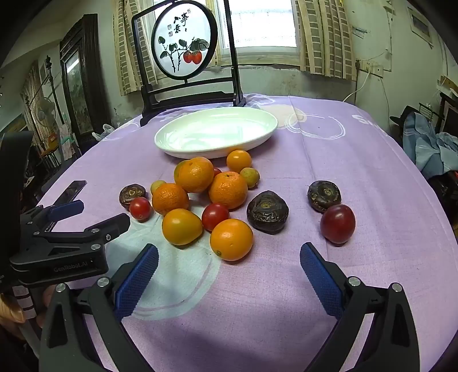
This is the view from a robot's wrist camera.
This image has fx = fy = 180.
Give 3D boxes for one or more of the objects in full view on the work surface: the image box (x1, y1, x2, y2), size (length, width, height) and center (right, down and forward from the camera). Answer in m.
- red cherry tomato: [320, 204, 356, 244], [0.033, 0.029, 0.031], [0.107, 0.040, 0.148] m

